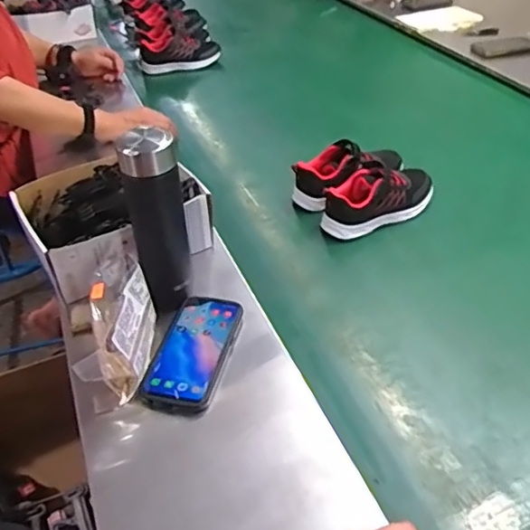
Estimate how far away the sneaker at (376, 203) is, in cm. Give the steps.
Edge pixels: (320, 223), (432, 183)
Actual size across the line of sight ≈ 18.4 cm
Size in the image = √((432 − 320)² + (223 − 183)²) = 119 px
Focal length ≈ 570 px
Distance = focal length × actual size / size in the image = 570 × 18.4 / 119 = 88.1 cm
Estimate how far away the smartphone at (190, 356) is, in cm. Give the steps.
Edge pixels: (214, 298), (168, 410)
Actual size across the line of sight ≈ 14.3 cm
Size in the image = √((214 − 168)² + (410 − 298)²) = 121 px
Distance = focal length × actual size / size in the image = 570 × 14.3 / 121 = 67.4 cm
